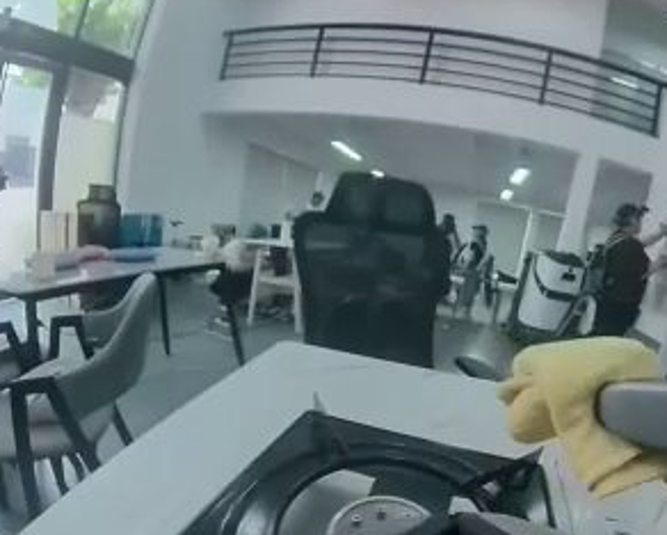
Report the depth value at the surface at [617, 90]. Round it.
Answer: About 3.1 meters.
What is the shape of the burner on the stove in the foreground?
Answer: Circular
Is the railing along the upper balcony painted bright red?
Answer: No, the railing along the upper balcony is black.
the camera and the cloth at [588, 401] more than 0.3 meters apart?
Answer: No.
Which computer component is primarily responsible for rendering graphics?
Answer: The graphics processing unit (GPU)
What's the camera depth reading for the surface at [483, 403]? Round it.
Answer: About 0.5 meters.
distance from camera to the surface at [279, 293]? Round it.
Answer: About 3.5 meters.
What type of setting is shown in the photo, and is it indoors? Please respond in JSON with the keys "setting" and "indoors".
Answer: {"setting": "open workspace with desks and chairs", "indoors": true}
